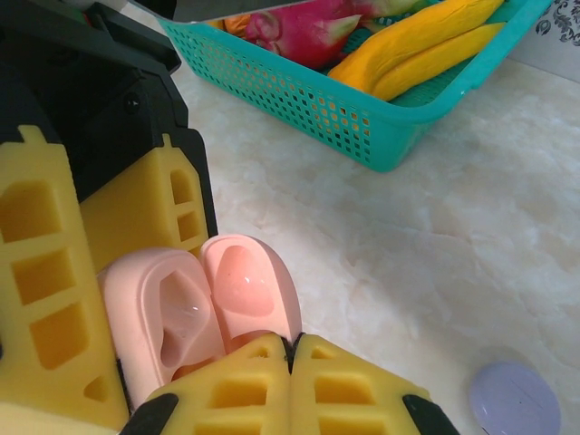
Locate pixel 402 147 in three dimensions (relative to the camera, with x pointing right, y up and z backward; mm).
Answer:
(91, 60, -288)

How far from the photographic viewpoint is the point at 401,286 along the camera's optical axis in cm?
27.6

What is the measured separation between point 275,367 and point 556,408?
0.224 metres

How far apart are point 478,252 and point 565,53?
10.30 inches

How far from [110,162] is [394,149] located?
23.3 centimetres

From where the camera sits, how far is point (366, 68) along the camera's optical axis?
0.326 meters

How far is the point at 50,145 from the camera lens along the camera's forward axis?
0.223 ft

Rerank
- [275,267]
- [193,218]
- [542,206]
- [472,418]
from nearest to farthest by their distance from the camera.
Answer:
[275,267]
[193,218]
[472,418]
[542,206]

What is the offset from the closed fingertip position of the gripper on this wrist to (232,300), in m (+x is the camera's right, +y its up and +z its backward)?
(-0.016, 0.014, -0.001)

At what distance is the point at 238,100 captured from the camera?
0.413 meters

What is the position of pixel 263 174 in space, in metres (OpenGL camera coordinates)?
(-0.026, 0.046, -0.349)

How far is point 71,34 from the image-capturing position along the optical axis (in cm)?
8.4

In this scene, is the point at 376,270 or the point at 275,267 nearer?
the point at 275,267

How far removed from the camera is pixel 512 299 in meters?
0.263

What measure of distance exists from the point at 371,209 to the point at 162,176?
0.241 m

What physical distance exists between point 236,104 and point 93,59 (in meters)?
0.332

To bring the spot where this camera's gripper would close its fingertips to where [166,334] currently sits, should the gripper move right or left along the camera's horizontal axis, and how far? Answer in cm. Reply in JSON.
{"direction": "left", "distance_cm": 2.9}

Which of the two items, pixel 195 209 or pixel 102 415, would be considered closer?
pixel 102 415

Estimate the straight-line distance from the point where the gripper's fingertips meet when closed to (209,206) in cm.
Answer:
5.6

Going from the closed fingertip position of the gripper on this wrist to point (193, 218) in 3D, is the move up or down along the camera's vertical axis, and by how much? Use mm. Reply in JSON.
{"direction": "up", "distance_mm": 36}

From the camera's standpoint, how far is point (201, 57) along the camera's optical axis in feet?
1.237

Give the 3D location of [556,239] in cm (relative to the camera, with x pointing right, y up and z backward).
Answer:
(21.6, -1.5, -28.6)

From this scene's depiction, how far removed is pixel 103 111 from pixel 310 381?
93mm

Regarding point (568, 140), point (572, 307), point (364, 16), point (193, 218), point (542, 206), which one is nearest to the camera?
point (193, 218)

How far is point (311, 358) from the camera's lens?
0.078m

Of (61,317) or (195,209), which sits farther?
(195,209)

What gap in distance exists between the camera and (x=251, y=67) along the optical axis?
1.055 ft
